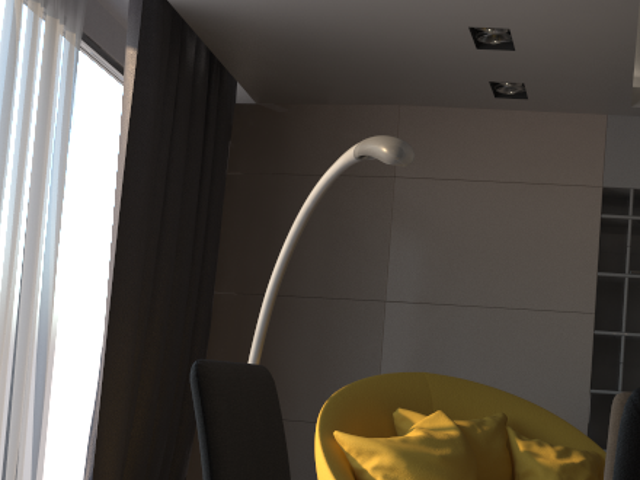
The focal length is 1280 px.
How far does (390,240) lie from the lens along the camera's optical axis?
7126mm

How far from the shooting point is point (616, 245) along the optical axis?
7198 millimetres

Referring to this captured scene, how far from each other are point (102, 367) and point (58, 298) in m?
0.70

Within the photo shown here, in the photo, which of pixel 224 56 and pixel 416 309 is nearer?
pixel 224 56

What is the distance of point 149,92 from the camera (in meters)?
5.85

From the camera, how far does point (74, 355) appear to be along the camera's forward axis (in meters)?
6.53

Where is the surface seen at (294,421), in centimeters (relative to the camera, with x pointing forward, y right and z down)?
(751, -14, 106)

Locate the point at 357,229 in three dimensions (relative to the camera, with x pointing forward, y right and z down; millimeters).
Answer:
(7212, 214, -60)

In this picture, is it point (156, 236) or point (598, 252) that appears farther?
point (598, 252)

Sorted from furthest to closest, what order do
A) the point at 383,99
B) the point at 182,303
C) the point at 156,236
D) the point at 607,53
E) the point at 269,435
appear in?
the point at 383,99 > the point at 182,303 > the point at 156,236 > the point at 607,53 > the point at 269,435

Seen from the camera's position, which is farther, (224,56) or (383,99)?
(383,99)

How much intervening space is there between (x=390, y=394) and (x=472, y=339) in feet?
5.06

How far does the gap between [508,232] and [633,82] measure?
1062mm

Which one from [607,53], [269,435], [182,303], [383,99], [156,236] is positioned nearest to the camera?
[269,435]

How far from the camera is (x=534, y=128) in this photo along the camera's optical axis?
7021 mm

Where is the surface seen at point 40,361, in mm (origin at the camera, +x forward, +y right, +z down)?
(5773, -1206, 534)

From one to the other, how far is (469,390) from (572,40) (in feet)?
5.35

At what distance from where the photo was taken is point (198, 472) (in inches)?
291

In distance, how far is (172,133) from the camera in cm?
639

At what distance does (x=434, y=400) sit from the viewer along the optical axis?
5.64 m

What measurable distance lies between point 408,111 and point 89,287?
1.98 meters

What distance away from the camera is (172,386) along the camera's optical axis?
263 inches

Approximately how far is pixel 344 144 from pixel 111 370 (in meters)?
2.25
